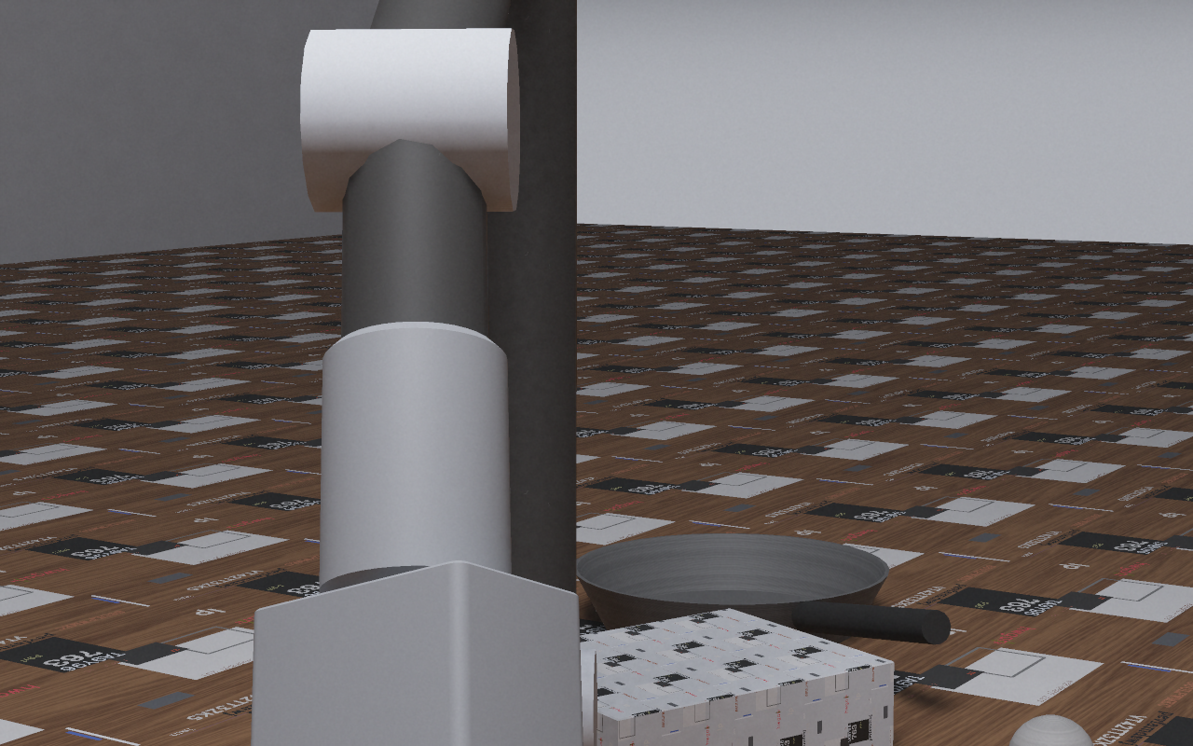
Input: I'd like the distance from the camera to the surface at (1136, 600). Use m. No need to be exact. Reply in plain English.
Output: Looking through the camera, the surface at (1136, 600) is about 1.6 meters away.
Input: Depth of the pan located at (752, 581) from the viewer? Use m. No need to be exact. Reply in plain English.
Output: From the look of it, the pan located at (752, 581) is 1.7 meters from the camera.
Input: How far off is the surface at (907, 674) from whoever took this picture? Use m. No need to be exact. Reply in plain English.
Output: The camera depth at the surface at (907, 674) is 1.4 meters.
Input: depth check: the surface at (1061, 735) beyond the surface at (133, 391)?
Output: no
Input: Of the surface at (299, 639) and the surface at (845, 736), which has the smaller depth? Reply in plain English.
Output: Of the surface at (845, 736) and the surface at (299, 639), the one nearer the lens is the surface at (299, 639).
